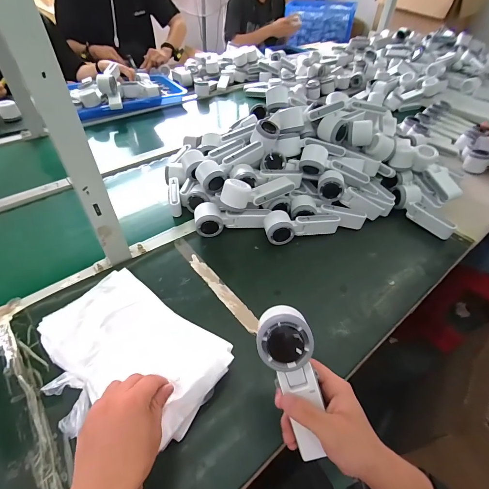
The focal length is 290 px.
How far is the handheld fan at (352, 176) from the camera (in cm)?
68.9
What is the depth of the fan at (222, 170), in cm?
67.1
